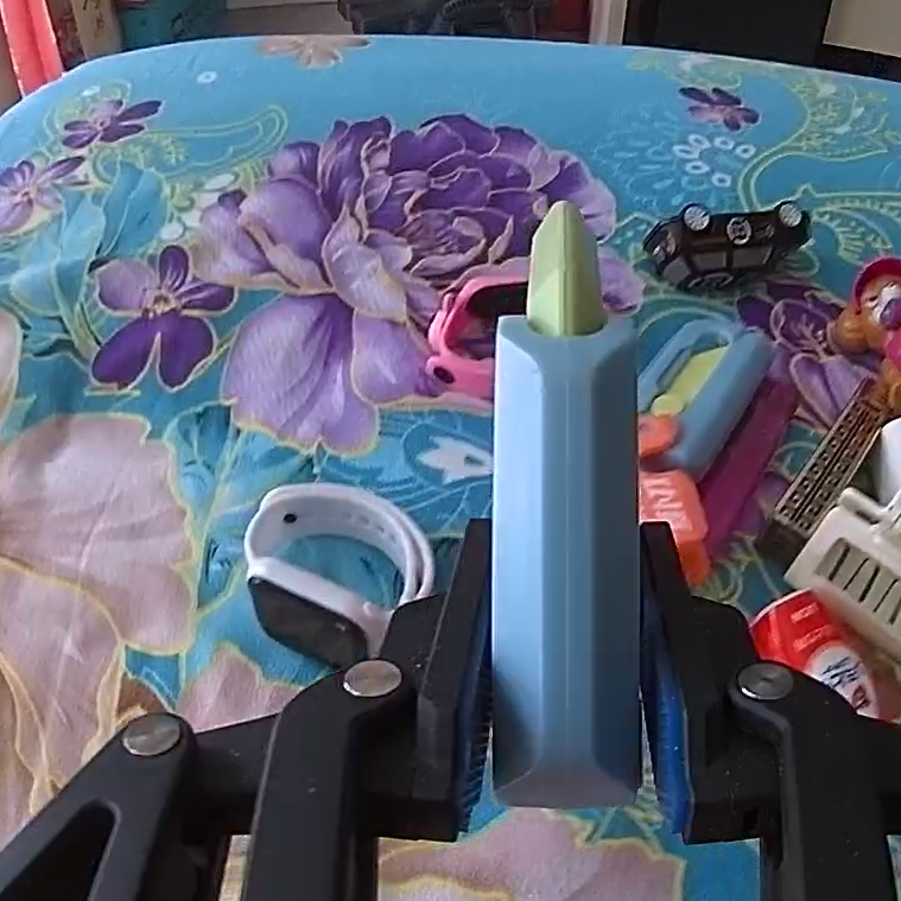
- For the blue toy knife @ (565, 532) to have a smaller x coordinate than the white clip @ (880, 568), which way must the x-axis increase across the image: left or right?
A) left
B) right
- B
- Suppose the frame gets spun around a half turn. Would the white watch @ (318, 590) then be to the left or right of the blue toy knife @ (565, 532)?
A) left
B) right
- B
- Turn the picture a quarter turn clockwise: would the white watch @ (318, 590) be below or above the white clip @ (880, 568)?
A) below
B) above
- B
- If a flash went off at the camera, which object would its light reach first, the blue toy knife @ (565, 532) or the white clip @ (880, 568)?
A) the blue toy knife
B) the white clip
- A
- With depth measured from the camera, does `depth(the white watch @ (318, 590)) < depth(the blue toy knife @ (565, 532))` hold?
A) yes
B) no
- B
